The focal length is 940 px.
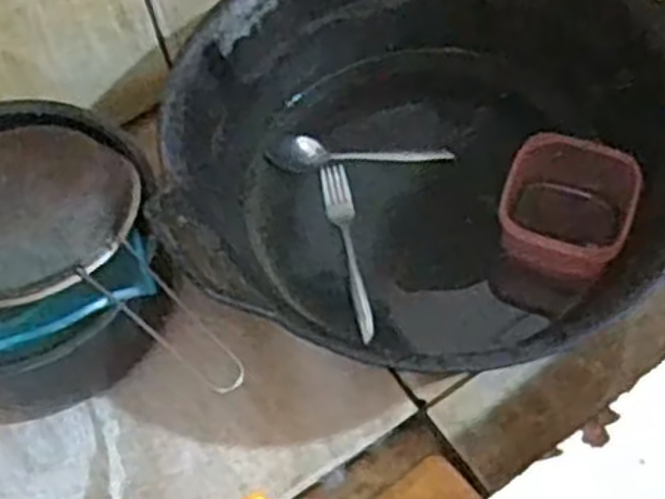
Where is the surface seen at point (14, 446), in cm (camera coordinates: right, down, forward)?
(-26.2, 16.2, 77.0)

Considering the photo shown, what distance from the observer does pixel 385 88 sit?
0.857 metres

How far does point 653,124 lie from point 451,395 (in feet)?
0.907

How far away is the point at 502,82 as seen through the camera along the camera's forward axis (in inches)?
32.99

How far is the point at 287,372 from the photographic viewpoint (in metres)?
0.789

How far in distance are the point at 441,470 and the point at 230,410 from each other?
0.252 metres

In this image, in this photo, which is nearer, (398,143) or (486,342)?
(486,342)

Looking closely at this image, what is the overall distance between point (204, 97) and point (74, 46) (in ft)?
0.440

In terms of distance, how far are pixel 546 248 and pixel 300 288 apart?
21.5cm

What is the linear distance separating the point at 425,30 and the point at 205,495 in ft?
1.452

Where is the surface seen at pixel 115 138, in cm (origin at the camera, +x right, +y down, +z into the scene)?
(-17.0, -8.6, 73.4)

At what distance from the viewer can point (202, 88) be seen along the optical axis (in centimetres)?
75.9

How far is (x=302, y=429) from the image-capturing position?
77.9 cm

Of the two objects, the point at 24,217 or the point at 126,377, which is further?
the point at 126,377

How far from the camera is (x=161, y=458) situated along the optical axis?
2.496 feet

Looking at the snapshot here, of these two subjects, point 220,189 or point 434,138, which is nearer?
point 220,189

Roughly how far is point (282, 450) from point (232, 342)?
10.3 centimetres

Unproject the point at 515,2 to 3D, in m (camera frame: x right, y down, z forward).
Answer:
(0.158, -0.213, 0.812)

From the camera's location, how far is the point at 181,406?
783mm

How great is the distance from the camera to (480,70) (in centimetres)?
84.1

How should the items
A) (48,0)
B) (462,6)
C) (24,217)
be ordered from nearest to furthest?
1. (24,217)
2. (48,0)
3. (462,6)

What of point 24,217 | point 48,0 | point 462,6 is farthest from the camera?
point 462,6

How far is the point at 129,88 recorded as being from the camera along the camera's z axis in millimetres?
887
